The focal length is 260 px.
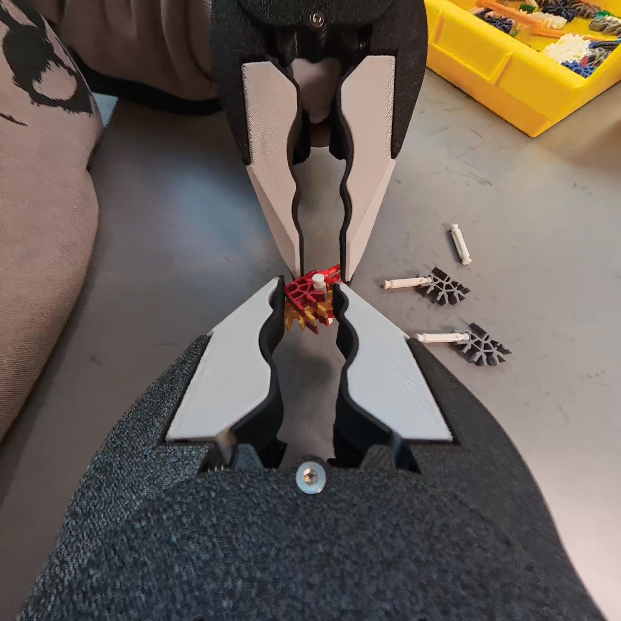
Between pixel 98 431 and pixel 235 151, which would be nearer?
pixel 98 431

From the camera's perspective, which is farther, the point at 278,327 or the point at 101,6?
the point at 101,6

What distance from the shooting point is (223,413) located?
2.69 inches

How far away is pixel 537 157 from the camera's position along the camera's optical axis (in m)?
0.24

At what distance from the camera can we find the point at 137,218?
0.670 ft

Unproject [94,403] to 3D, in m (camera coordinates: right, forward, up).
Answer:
(-0.128, 0.155, -0.055)

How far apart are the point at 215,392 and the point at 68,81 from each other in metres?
0.27

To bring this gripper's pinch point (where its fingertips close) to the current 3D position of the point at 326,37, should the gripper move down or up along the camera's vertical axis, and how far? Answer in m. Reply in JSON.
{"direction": "up", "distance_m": 0.108}

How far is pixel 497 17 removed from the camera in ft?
1.01

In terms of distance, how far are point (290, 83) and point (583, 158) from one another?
28.9 cm

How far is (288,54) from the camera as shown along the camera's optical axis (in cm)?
12.0

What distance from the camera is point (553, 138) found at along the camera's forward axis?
0.25m

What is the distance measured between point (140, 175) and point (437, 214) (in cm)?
25.0

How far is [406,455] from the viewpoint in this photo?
6.2cm

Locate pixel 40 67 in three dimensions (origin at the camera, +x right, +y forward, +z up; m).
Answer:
(-0.181, 0.175, 0.163)

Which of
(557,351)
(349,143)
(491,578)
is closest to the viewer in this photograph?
(491,578)

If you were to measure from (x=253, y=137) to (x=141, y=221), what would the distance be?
13.2 centimetres

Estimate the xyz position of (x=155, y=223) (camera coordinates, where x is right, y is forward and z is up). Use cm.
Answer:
(-12.1, 20.3, 6.7)

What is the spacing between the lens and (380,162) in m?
0.13

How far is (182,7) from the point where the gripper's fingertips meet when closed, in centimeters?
21.6

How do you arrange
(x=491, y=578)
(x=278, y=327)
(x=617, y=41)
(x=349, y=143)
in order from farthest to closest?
1. (x=617, y=41)
2. (x=349, y=143)
3. (x=278, y=327)
4. (x=491, y=578)

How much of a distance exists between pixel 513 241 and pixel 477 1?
0.34 meters

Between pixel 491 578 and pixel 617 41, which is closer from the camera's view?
pixel 491 578

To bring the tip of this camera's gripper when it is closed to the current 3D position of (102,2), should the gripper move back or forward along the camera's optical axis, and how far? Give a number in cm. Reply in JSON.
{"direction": "forward", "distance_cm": 3.3}

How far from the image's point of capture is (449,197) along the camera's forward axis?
0.22 meters

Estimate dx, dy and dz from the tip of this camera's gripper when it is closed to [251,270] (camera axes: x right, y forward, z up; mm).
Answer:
(-43, 38, 15)

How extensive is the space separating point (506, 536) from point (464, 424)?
24mm
